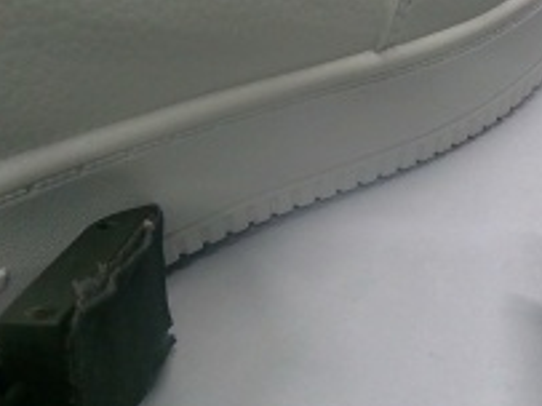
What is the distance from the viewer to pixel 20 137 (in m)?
0.084

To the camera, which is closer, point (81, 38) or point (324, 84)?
point (81, 38)

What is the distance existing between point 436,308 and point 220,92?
56 mm

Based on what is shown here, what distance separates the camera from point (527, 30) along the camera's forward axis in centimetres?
13.3

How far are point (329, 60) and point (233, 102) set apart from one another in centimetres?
2.0

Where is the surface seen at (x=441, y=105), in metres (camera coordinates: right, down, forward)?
(0.038, -0.022, 0.127)

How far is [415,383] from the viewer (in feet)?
0.320

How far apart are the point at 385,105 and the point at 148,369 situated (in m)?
0.069

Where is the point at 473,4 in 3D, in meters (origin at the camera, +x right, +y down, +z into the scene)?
(0.043, -0.042, 0.119)

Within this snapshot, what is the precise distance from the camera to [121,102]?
0.293 ft

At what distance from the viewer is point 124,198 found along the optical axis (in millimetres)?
97

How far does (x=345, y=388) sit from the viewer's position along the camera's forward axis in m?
0.098

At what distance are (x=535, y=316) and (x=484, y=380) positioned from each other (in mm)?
18

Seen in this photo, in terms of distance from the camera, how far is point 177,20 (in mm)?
87

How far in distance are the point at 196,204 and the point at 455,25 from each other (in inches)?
2.53

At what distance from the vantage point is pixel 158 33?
86 mm

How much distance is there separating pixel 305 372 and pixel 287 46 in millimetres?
56

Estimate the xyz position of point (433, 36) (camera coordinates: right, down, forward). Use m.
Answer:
(0.033, -0.034, 0.116)

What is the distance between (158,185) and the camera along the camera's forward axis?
0.102m

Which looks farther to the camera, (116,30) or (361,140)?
(361,140)

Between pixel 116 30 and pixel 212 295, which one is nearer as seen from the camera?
pixel 116 30
